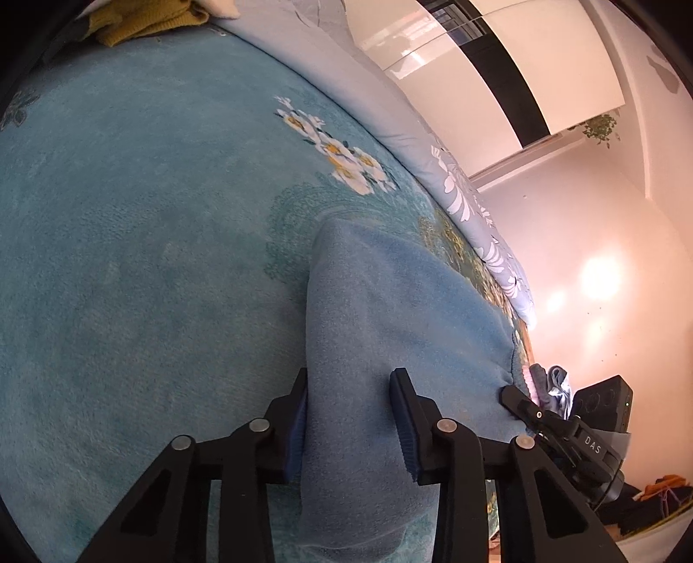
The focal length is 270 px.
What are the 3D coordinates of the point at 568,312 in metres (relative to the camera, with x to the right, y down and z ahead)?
(1.888, 0.066, 1.739)

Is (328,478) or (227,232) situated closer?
(328,478)

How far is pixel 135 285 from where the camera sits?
3.91 inches

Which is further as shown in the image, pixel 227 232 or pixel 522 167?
pixel 522 167

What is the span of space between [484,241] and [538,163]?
10.781 feet

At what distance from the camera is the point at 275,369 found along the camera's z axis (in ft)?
0.477

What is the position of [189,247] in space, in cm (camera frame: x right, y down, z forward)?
(-9.2, -3.3, 13.0)

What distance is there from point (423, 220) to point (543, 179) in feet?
10.876

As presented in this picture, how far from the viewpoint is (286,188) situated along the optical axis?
0.214 m

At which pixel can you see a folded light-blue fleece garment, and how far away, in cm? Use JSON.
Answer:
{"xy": [390, 329], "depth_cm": 15.2}

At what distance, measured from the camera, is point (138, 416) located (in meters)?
0.081

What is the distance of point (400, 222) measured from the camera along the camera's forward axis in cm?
36.3

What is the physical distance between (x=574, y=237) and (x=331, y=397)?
2953mm

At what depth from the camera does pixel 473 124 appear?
1.385 m

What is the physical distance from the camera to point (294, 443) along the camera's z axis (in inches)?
3.13

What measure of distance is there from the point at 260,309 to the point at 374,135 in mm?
457

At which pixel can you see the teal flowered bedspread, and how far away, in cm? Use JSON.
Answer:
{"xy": [130, 243], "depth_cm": 10.1}

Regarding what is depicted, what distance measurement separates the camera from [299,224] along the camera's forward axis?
208 mm

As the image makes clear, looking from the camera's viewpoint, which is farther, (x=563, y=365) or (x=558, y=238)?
(x=558, y=238)
